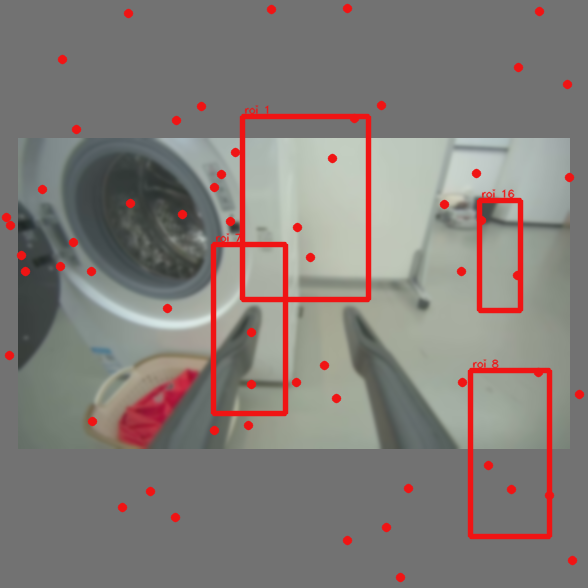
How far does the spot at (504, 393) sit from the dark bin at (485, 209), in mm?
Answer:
roughly 2832 mm
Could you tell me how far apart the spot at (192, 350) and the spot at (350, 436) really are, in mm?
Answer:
roughly 449 mm
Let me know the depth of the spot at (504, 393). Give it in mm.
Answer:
roughly 576 mm
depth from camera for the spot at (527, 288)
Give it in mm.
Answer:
roughly 1090 mm
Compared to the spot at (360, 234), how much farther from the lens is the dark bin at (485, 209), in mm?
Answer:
roughly 1445 mm
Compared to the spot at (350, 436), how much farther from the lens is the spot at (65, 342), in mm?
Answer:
roughly 347 mm
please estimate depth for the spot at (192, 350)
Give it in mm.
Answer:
roughly 559 mm
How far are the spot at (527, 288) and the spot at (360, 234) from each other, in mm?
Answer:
roughly 990 mm
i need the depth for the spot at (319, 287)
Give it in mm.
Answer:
roughly 1176 mm
